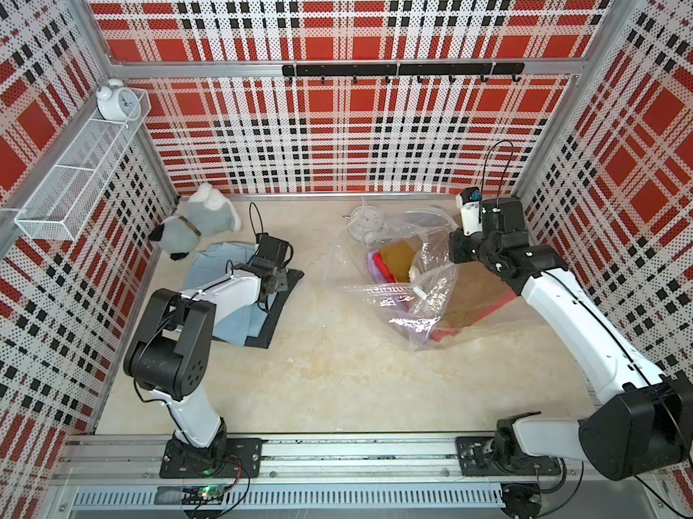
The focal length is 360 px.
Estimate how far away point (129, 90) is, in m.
0.849
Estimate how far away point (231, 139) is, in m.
1.118
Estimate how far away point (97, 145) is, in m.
0.819
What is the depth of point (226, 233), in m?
1.101
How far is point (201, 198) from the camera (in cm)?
109.6
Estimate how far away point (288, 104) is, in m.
1.025
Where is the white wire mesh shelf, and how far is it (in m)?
(60, 208), 0.698 m
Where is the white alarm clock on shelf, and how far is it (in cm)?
(116, 102), 81.1 cm
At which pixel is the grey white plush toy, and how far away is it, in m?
(209, 210), 1.078 m
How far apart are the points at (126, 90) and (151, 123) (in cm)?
21.5
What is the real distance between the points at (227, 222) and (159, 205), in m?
0.302
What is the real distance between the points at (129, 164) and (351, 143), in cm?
65.3
